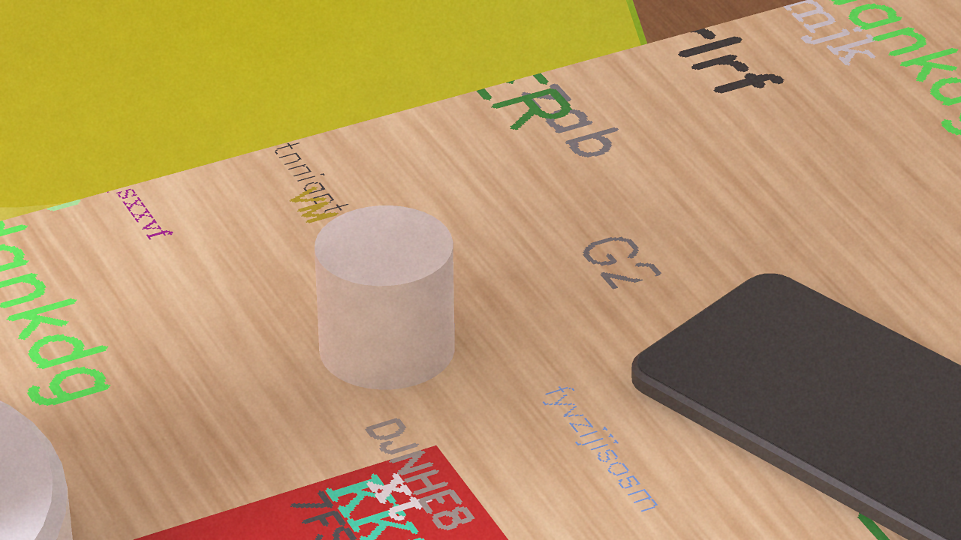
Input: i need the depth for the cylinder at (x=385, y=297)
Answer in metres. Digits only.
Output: 1.120
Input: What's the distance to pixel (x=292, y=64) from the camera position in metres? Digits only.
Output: 2.186
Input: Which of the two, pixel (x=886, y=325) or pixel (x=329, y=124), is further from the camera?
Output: pixel (x=329, y=124)
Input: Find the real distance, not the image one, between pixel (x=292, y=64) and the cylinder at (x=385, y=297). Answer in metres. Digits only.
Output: 1.079
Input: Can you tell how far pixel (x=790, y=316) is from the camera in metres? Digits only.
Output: 1.158
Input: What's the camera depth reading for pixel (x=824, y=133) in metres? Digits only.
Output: 1.260
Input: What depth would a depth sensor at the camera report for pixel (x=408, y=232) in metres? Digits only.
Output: 1.141
